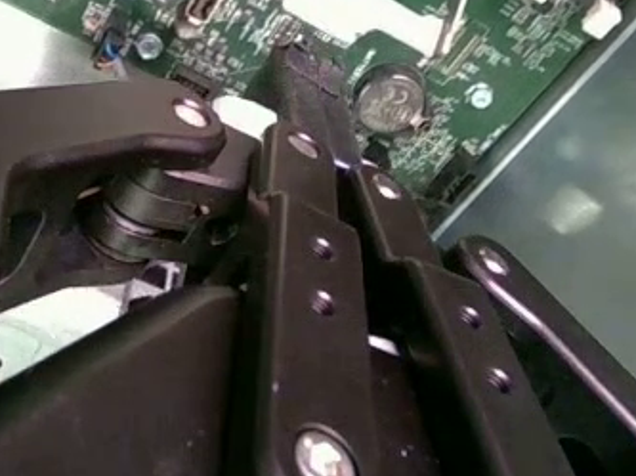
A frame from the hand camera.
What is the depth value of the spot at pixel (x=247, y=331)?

The camera is 8.3cm from the spot at pixel (x=247, y=331).

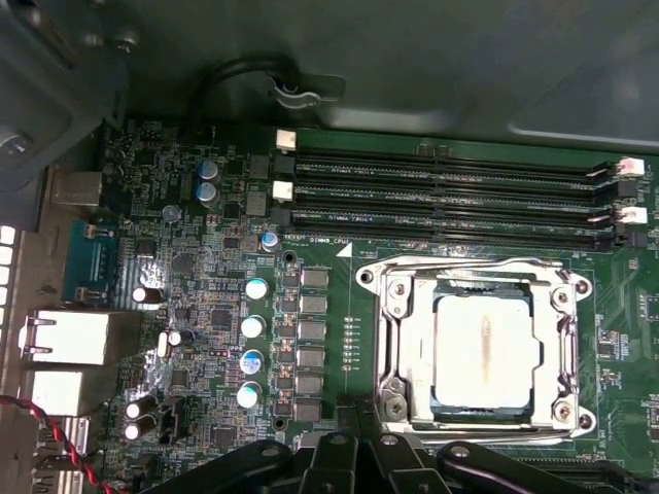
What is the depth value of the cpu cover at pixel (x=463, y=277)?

The camera is 16.9cm from the cpu cover at pixel (x=463, y=277).

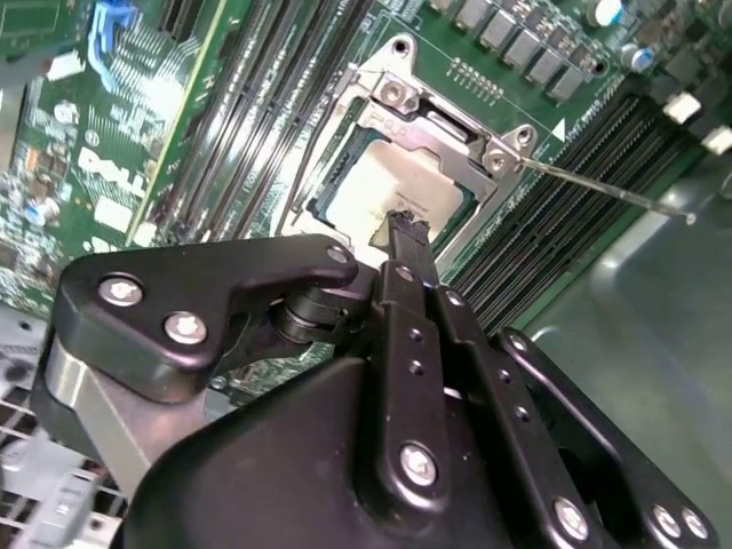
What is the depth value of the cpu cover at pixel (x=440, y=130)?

The camera is 16.2cm from the cpu cover at pixel (x=440, y=130).

